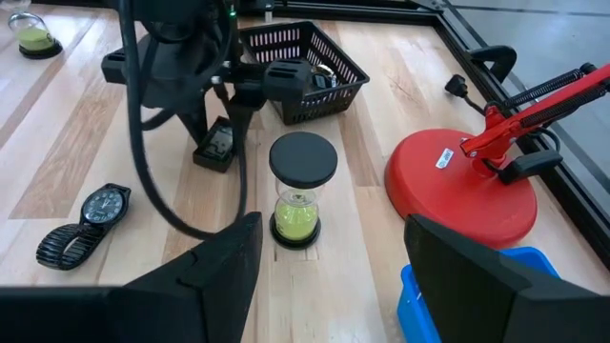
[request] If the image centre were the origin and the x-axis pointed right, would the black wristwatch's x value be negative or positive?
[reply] Negative.
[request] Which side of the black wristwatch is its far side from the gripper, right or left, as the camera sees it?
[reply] Left.
